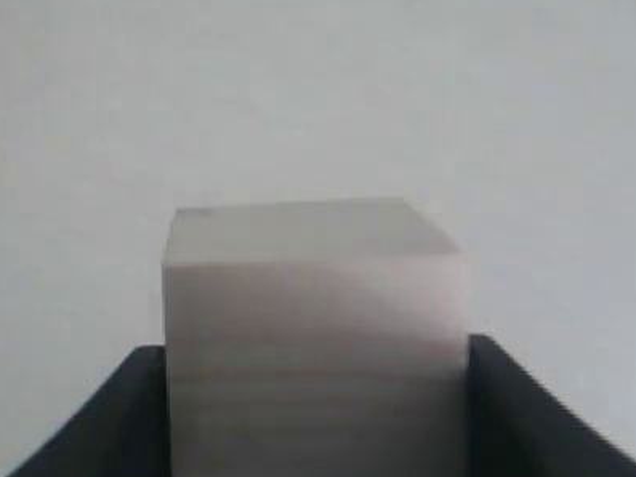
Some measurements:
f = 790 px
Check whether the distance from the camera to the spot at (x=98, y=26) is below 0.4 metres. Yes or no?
Yes
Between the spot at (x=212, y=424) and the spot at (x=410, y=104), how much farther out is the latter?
It's 0.156 metres farther away.
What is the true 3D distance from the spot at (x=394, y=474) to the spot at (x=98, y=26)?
Around 0.191 metres, point to point.
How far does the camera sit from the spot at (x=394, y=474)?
Depth: 0.108 metres.
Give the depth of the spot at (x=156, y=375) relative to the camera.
Depth: 0.107 metres.
